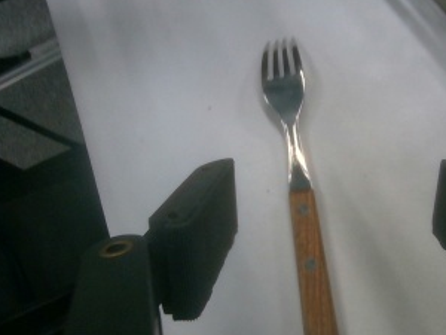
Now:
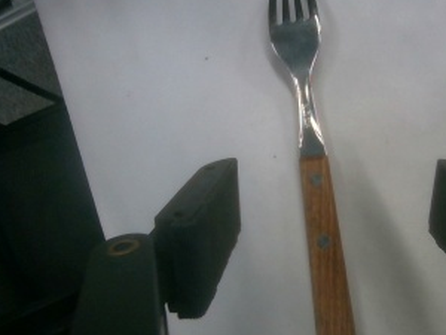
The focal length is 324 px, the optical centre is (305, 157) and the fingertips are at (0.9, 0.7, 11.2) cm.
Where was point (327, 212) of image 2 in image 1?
[313, 238]
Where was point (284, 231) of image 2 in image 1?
[276, 255]
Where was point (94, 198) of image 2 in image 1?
[108, 227]
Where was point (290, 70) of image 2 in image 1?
[280, 117]
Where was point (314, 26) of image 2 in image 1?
[299, 79]
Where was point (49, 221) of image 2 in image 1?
[63, 254]
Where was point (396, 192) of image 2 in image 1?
[374, 219]
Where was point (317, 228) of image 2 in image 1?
[304, 252]
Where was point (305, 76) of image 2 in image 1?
[293, 121]
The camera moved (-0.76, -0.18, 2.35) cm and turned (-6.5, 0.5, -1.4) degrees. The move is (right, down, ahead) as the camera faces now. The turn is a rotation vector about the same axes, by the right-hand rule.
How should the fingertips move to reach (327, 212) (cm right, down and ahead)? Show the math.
Same point in image 1: (313, 238)
Lens distortion: small
Without the rotation = (313, 238) rotated by (6.5, -0.5, 1.4) degrees = (309, 200)
Shift in x = 309 - 327 = -18 px
Pixels from centre = 309 - 305 = 4 px
Depth = (focal length · move right - pixels from centre · move ahead) / shift = (324 · (-0.76) - 4 · 2.35) / (-18) = (-246.24 - 9.4) / (-18) = -255.64 / (-18) = 14.2 cm
Right of the camera = (x - centre x) · depth / focal length = (327 - 305) · 14.2 / 324 = 1.0 cm
Down from the camera = (y - centre y) · depth / focal length = (212 - 157) · 14.2 / 324 = 2.4 cm
From the fingertips = (right, down, depth) - fingertips = (1.0, 2.4, 14.2) - (0.9, 0.7, 11.2) = (0.1, 1.7, 3.0) cm
Between the fingers? no
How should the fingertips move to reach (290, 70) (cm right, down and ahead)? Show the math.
Same point in image 1: (280, 117)
Lens distortion: small
Without the rotation = (280, 117) rotated by (6.5, -0.5, 1.4) degrees = (278, 78)
Shift in x = 278 - 290 = -12 px
Pixels from centre = 278 - 305 = -27 px
Depth = (focal length · move right - pixels from centre · move ahead) / shift = (324 · (-0.76) - (-27) · 2.35) / (-12) = (-246.24 - (-63.45)) / (-12) = -182.79 / (-12) = 15.2 cm
Right of the camera = (x - centre x) · depth / focal length = (290 - 305) · 15.2 / 324 = -0.7 cm
Down from the camera = (y - centre y) · depth / focal length = (70 - 157) · 15.2 / 324 = -4.1 cm
From the fingertips = (right, down, depth) - fingertips = (-0.7, -4.1, 15.2) - (0.9, 0.7, 11.2) = (-1.6, -4.8, 4.0) cm
Between the fingers? no
